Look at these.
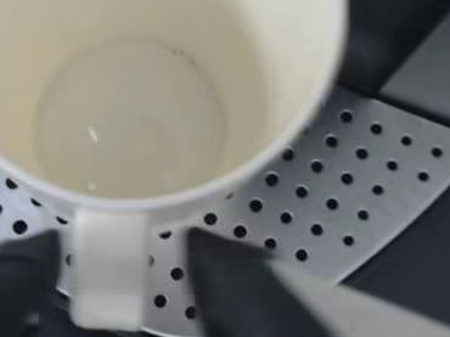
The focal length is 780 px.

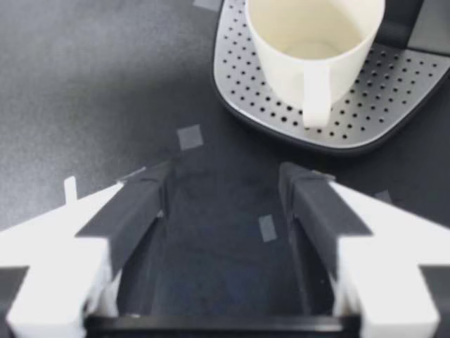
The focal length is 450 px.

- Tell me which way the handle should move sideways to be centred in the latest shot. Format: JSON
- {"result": "left"}
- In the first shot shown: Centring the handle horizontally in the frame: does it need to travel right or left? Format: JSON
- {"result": "right"}
